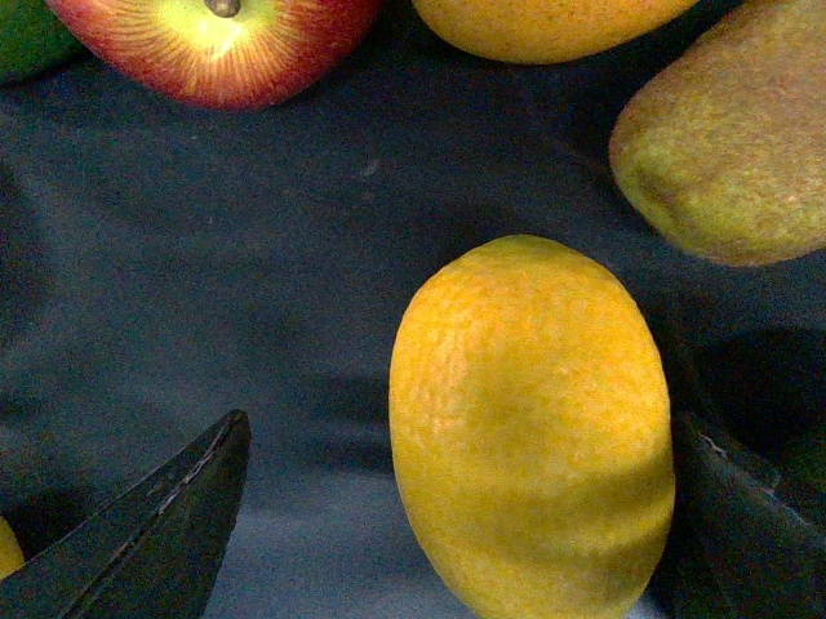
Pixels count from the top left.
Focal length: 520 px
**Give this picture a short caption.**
Gripper closing in on a yellow fruit

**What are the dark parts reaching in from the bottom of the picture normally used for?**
They are gripper fingers, used for grasping and holding objects.

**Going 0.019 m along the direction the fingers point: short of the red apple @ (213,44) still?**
yes

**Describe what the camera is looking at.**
Several fruits, or things that look like fruit, rest on a dark surface. A big yellow-orange oval one sits in the foreground between dark gripper fingers, with a red and yellow apple, another orange-yellow piece and a greenish-brown one along the top and right. Parts of green and yellow items also show at the edges.

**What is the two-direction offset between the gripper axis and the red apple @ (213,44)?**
0.05 m left, then 0.07 m up

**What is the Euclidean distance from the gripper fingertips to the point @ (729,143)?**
0.08 m

